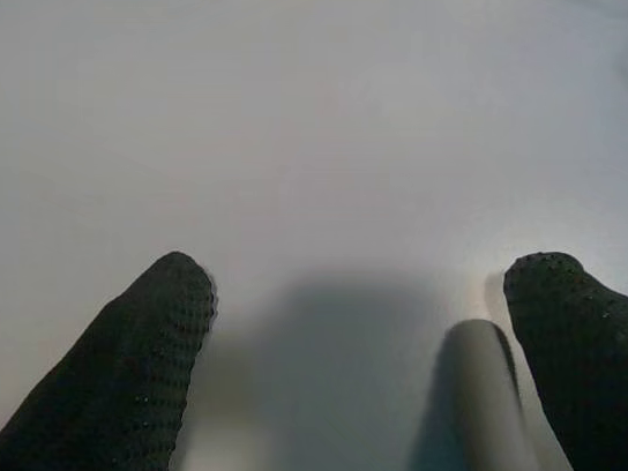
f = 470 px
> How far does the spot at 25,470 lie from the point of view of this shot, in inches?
Looks like 2.1in.
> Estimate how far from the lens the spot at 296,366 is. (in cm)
9.6cm or so.
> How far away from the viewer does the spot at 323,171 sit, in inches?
4.9in from the camera.
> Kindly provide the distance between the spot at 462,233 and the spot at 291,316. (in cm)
About 4.7cm, straight-line.
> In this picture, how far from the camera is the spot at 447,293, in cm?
I'd estimate 10.6cm.
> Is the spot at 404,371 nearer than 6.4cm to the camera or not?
No
